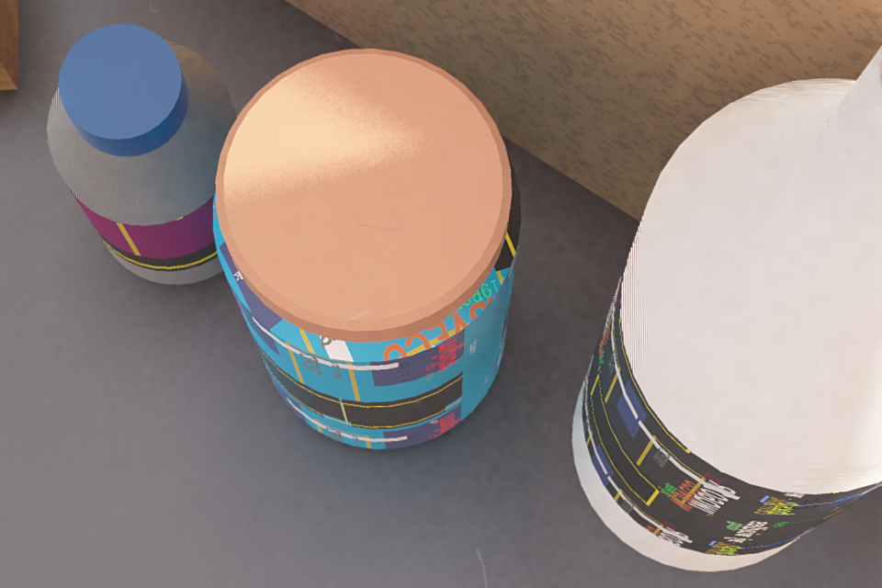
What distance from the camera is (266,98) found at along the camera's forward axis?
401mm

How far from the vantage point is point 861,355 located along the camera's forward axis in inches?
12.11

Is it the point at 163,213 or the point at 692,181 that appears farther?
the point at 163,213

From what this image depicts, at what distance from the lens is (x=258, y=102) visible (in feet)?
1.31

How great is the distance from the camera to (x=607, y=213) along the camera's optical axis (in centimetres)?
54.1

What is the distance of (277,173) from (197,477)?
15.2 centimetres

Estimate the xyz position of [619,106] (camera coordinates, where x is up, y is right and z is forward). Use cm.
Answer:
(4.9, 4.6, 47.0)

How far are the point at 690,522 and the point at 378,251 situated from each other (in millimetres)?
107

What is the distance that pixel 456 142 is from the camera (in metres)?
0.40

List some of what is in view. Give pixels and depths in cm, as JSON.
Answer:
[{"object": "bottle", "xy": [143, 148], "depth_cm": 44.9}]

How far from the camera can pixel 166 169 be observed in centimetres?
45.9

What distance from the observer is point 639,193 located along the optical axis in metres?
0.52

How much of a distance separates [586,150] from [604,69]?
6.1 centimetres

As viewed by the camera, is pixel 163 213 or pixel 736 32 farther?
pixel 163 213

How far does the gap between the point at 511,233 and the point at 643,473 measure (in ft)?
0.21

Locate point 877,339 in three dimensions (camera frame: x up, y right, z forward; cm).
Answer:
(-0.8, 7.3, 30.4)

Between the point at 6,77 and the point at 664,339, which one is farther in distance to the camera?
the point at 6,77

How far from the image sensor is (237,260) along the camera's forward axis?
0.39 meters
